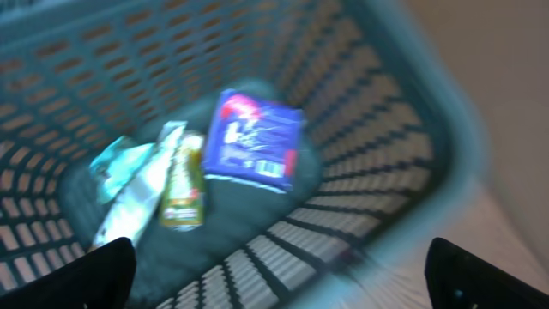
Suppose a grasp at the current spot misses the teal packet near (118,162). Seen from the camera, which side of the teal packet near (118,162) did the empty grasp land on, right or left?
Right
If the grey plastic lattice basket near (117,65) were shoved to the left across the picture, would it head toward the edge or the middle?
The edge
